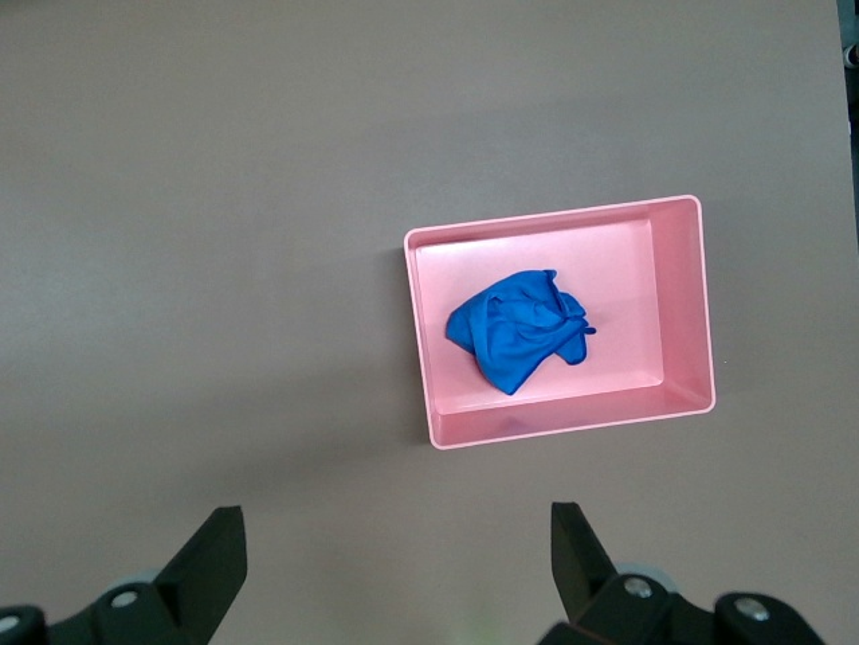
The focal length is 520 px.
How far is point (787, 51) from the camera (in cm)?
63.8
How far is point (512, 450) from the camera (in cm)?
68.1
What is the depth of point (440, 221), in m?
0.648
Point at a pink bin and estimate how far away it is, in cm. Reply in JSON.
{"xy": [627, 258], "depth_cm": 65.7}
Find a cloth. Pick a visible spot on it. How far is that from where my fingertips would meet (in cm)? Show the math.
Where the fingertips would meet: at (398, 513), depth ~ 16.4 cm
Cloth: at (520, 321), depth ~ 63.6 cm
Forward = object depth - fingertip depth = 63.6 - 16.4 = 47.2 cm
Right of the fingertips ~ 11.7 cm
Down from the fingertips ~ -6.3 cm
Total distance = sqrt(forward**2 + right**2 + down**2) = sqrt(47.2**2 + 11.7**2 + (-6.3)**2) = 49.0 cm
